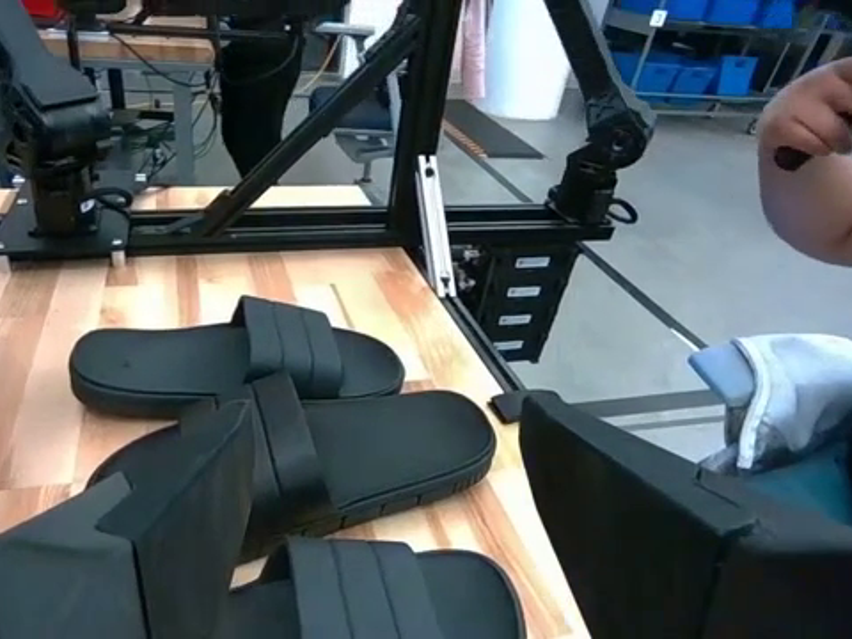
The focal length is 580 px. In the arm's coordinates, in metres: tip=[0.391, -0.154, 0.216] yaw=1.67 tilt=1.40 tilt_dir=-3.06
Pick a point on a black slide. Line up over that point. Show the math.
Black slide: pixel (142, 371)
Spot straight below the gripper: below the image
Gap right in the image ≈ -0.136 m
Gap up in the image ≈ 0.250 m
Image right, in the arm's axes = (cos(yaw), sin(yaw)) = (cos(1.67), sin(1.67)) = (-0.099, 0.995)
Image up, in the arm's axes = (-sin(yaw), cos(yaw)) = (-0.995, -0.099)
Move = gap right × image right + gap up × image up = -0.136 × (-0.099, 0.995) + 0.250 × (-0.995, -0.099) = (-0.235, -0.160) m
Goal = tip + move = (0.391, -0.154) + (-0.235, -0.160) = (0.156, -0.314) m
Distance to move = √((-0.235)² + (-0.160)²) = 0.284 m
Already lined up (within 0.02 m)? 0.284 ≥ 0.02, so no
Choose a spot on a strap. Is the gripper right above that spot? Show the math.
Strap: pixel (291, 339)
Spot straight below the gripper: below the image
Gap right in the image ≈ -0.033 m
Gap up in the image ≈ 0.262 m
Image right, in the arm's axes = (cos(yaw), sin(yaw)) = (cos(1.67), sin(1.67)) = (-0.099, 0.995)
Image up, in the arm's axes = (-sin(yaw), cos(yaw)) = (-0.995, -0.099)
Move = gap right × image right + gap up × image up = -0.033 × (-0.099, 0.995) + 0.262 × (-0.995, -0.099) = (-0.257, -0.059) m
Goal = tip + move = (0.391, -0.154) + (-0.257, -0.059) = (0.134, -0.213) m
Distance to move = √((-0.257)² + (-0.059)²) = 0.264 m
Lined up (within 0.02 m)? 0.264 ≥ 0.02, so no
